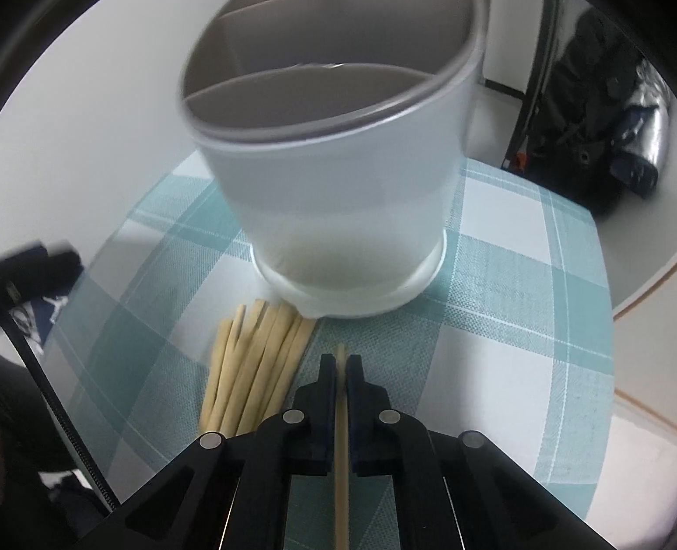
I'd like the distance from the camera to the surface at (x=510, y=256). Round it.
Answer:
About 16 centimetres from the camera.
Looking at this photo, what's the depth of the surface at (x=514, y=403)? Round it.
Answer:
Its depth is about 11 centimetres.
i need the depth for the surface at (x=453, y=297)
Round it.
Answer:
The camera is 14 centimetres from the surface at (x=453, y=297).
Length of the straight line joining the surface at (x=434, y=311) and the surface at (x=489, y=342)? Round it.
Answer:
4 centimetres or so.
